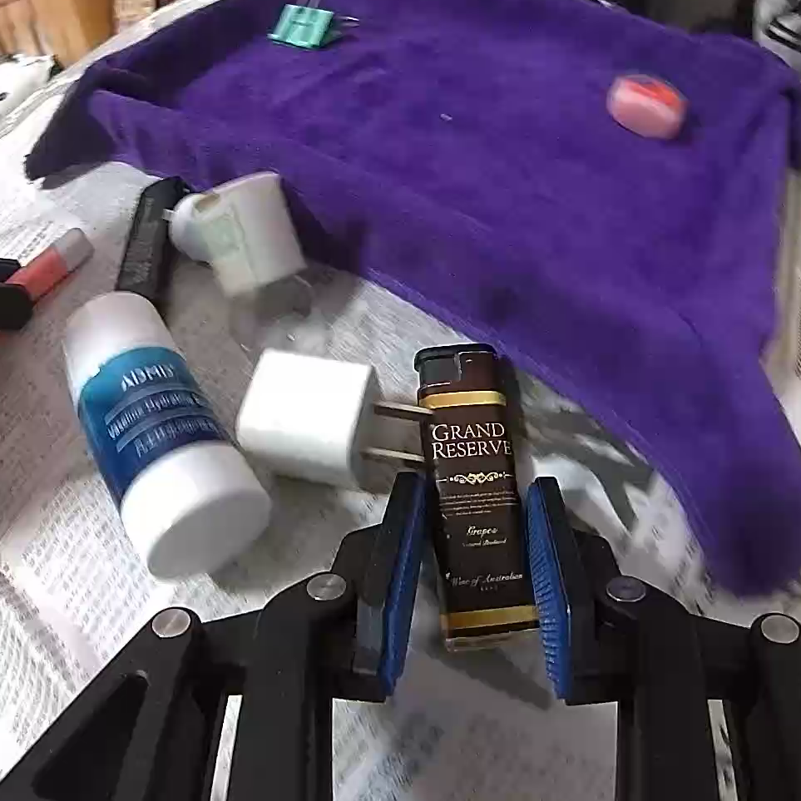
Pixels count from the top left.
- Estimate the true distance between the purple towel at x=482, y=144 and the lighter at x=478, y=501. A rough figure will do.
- The segment joining the purple towel at x=482, y=144 and the lighter at x=478, y=501 has a length of 15 cm.
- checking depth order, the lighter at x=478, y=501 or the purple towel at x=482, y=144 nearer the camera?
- Between the purple towel at x=482, y=144 and the lighter at x=478, y=501, the nearer to the camera turns out to be the lighter.
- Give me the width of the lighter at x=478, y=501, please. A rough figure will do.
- Side to side, the width of the lighter at x=478, y=501 is about 2 cm.
